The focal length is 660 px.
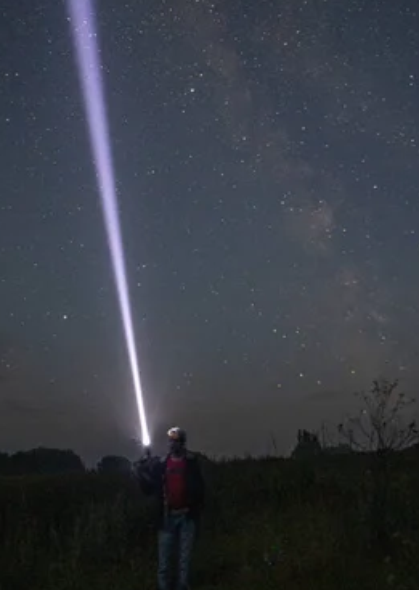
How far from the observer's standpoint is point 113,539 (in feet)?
33.9

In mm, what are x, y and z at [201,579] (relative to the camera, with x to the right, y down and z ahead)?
(-84, 3501, 8602)

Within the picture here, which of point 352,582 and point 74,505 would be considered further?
point 74,505

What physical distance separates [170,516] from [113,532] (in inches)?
93.8

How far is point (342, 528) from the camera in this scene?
918 cm

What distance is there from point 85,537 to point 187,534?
2511mm

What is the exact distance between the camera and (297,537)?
932 cm

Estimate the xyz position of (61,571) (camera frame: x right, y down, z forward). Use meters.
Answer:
(-1.86, 3.48, 8.90)

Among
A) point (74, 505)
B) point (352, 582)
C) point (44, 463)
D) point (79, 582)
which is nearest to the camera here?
point (352, 582)

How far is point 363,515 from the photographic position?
8743 mm

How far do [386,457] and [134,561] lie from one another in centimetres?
363

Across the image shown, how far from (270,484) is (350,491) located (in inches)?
73.5

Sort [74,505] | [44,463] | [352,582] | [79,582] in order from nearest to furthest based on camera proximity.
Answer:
[352,582]
[79,582]
[74,505]
[44,463]

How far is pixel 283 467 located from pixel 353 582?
8704 mm

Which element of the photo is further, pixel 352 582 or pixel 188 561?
pixel 188 561

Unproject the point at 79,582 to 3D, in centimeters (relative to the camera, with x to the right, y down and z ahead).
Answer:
(-144, 320, 785)

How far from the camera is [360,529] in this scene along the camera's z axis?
8.63 metres

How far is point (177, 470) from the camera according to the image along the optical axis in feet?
27.9

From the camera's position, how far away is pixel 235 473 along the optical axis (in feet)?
50.5

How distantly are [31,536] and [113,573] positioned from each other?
94.3 inches

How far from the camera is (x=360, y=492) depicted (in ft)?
31.7

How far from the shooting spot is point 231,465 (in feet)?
55.9
